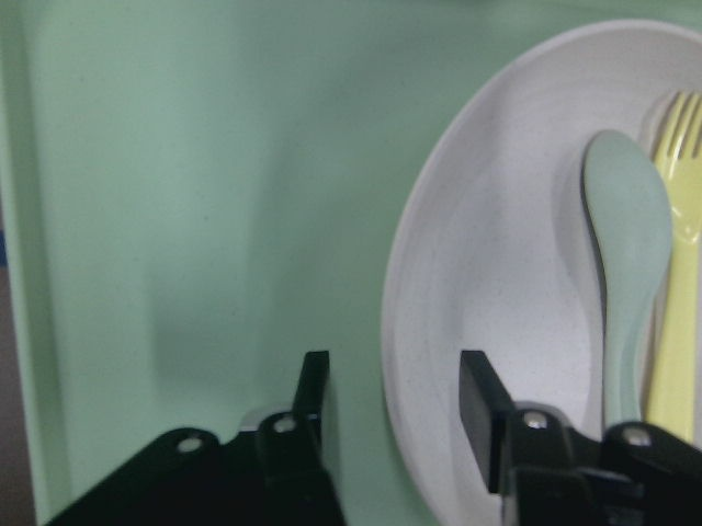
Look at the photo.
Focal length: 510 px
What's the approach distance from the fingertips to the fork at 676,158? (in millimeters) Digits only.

51

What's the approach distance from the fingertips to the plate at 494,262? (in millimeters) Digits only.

20

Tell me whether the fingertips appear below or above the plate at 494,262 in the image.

below

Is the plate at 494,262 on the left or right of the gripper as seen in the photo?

right

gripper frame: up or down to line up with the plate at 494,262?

up

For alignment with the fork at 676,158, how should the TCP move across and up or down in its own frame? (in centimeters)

10.6 right / 6.9 up

